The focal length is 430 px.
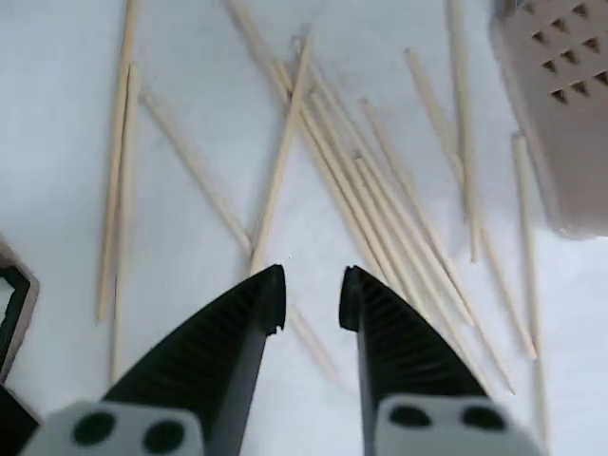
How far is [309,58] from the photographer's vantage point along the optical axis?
0.25 meters

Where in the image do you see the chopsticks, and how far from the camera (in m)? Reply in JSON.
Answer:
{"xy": [357, 204], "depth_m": 0.253}

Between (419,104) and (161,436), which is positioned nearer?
(161,436)

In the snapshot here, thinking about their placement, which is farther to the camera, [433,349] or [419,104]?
[419,104]

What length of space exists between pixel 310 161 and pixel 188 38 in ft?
0.32

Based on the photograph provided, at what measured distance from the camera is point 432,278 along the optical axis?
0.26 metres

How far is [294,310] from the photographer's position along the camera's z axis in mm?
252

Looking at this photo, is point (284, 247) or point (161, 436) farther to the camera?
point (284, 247)

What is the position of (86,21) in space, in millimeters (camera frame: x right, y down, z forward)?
(-126, -116, 240)

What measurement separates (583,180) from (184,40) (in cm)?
23.4

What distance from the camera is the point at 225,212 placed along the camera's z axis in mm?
247

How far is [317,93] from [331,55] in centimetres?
2.4

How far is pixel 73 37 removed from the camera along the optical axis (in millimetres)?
239

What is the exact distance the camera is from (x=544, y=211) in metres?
0.27

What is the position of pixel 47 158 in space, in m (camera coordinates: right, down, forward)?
(-0.147, -0.039, 0.237)

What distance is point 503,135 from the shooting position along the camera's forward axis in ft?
0.86

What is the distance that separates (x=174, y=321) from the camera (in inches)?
9.67

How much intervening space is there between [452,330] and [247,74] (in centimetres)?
19.4
